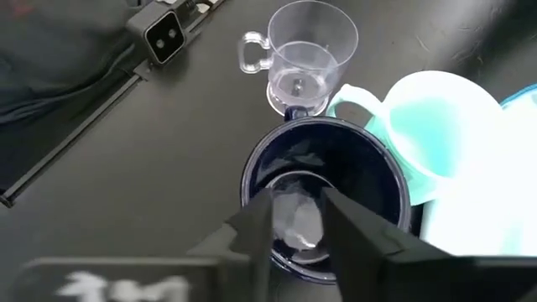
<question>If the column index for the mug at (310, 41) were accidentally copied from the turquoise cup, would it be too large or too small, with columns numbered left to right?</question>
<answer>Too large</answer>
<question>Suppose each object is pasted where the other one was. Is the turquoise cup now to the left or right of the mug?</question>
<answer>Left</answer>
